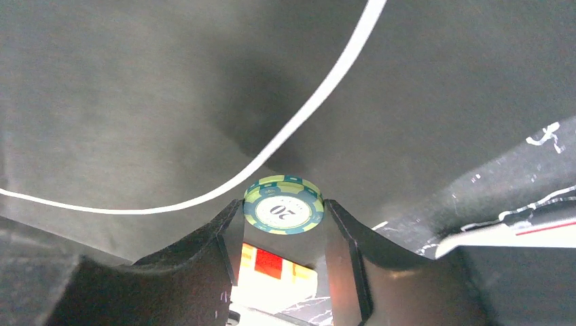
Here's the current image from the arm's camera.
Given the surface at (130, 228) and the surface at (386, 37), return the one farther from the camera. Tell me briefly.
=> Looks like the surface at (130, 228).
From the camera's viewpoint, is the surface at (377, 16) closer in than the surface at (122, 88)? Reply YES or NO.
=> YES
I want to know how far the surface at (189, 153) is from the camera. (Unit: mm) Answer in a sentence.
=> The camera is 172 millimeters from the surface at (189, 153).
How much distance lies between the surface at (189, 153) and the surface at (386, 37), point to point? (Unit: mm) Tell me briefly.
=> Close to 120 millimeters.
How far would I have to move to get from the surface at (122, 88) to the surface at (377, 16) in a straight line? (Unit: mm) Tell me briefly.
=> Just about 122 millimeters.
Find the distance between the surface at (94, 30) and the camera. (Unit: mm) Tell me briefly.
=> About 126 millimeters from the camera.
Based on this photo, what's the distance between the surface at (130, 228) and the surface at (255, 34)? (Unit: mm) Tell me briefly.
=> Looks like 191 millimeters.
